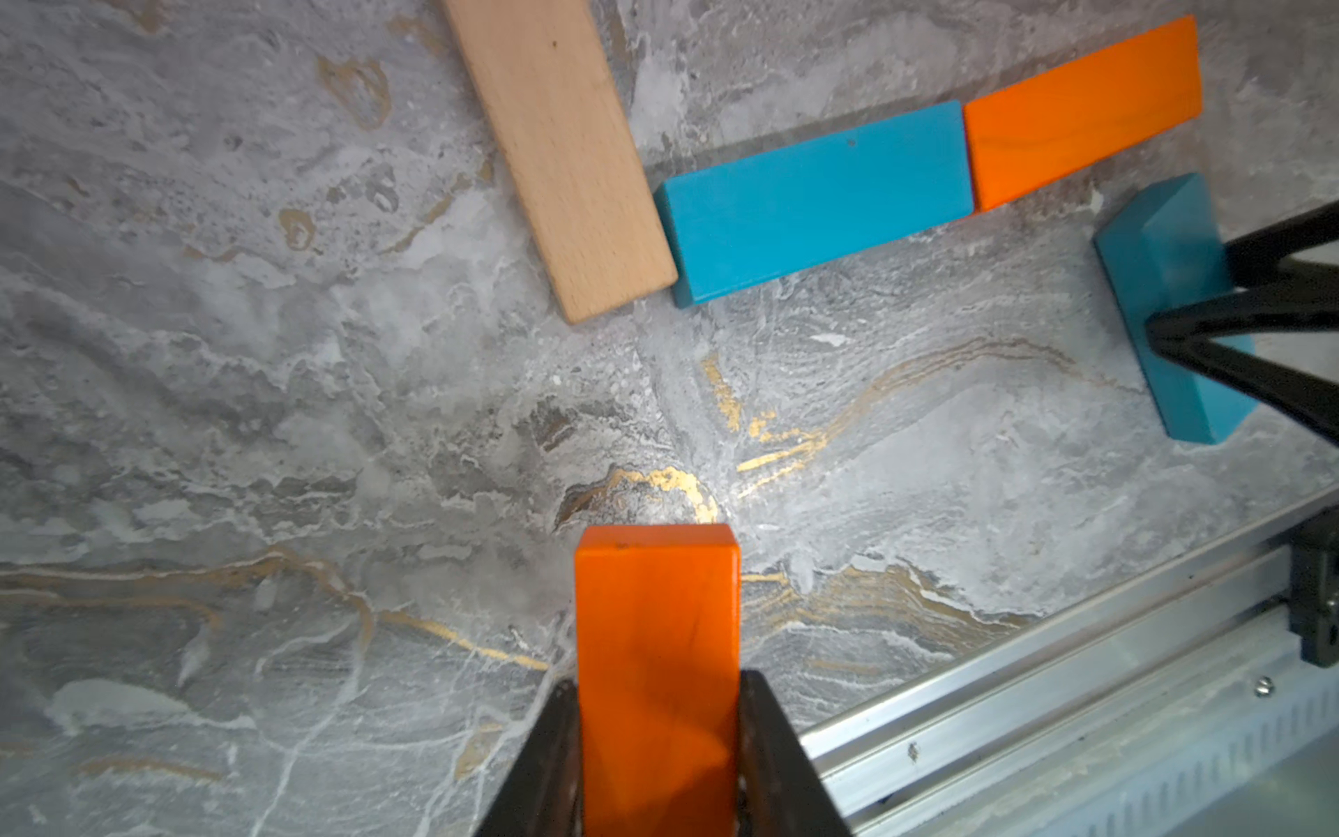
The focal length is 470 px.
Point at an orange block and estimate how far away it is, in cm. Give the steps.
Pixel: (657, 577)
Opposite edges: (578, 680), (738, 680)
Span in the image = 738 - 578 = 160 px
Physical span ≈ 2.9 cm
Depth = focal length * physical span / span in the image = 470 * 2.9 / 160 = 8.5 cm
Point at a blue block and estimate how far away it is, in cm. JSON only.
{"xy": [764, 216], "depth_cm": 14.9}
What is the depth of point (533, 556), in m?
0.17
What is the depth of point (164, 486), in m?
0.14
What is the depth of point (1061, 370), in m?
0.20
